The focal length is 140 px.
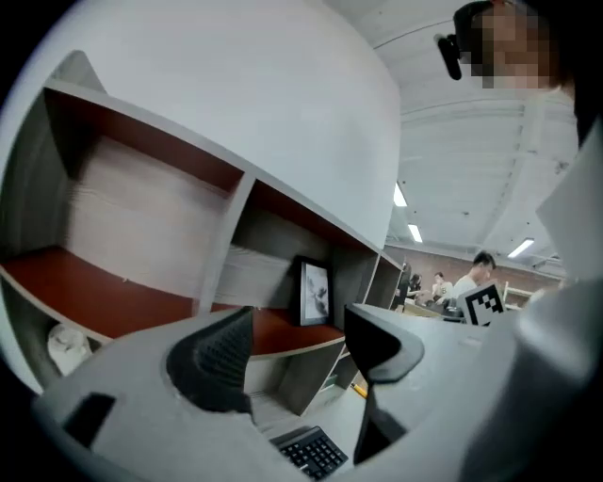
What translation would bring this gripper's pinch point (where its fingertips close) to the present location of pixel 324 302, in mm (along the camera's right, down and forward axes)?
(48, 105, 226)

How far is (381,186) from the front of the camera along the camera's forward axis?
1.805 feet

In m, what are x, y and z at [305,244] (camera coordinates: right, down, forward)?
(0.009, 0.012, 0.347)

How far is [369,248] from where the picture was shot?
0.280 metres

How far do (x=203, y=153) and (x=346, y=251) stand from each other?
362 millimetres

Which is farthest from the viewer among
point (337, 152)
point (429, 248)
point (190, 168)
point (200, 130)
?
point (429, 248)

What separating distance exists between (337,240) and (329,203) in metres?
0.110

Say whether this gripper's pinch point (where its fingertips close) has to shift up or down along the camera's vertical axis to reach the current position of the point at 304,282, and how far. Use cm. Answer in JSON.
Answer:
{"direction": "down", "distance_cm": 4.5}

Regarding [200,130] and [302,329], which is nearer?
[200,130]

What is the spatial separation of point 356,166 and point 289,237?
33.6 cm

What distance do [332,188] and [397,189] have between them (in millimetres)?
2018

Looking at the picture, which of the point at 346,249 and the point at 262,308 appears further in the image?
the point at 346,249

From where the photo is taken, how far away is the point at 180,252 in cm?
19.1

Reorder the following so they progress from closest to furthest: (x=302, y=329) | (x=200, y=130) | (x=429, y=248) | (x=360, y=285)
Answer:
(x=200, y=130) < (x=302, y=329) < (x=360, y=285) < (x=429, y=248)

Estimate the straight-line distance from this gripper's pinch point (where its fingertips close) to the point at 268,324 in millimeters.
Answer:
185

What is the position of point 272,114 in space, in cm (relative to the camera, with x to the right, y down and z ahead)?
(-6.2, -26.4, 23.9)

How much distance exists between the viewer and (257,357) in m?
0.155

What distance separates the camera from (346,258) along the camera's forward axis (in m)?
0.369

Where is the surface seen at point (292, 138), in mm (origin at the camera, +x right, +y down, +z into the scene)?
(-21, -224, 277)

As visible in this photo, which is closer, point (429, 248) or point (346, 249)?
point (346, 249)

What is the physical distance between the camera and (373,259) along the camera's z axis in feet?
1.013

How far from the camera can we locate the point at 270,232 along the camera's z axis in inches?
11.38

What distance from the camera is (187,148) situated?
0.095 meters

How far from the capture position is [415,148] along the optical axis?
4.712 feet

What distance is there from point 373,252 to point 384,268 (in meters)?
0.269

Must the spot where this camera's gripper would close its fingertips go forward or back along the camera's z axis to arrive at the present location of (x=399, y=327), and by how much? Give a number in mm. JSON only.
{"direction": "back", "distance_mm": 48}

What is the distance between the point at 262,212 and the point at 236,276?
135 millimetres
